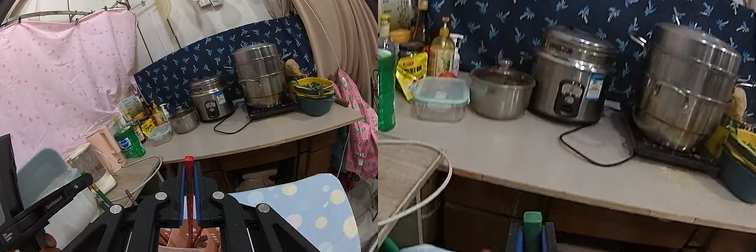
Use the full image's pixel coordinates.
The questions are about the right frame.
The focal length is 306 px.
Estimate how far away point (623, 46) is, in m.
1.009
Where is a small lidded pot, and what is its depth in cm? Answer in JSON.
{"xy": [501, 91], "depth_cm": 80.1}
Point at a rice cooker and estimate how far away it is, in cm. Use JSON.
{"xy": [573, 89], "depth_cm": 82.1}
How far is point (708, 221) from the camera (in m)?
0.604
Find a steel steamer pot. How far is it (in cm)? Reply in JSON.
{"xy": [687, 89], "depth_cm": 69.3}
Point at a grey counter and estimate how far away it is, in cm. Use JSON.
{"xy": [556, 168], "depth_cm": 67.9}
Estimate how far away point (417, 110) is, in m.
0.749
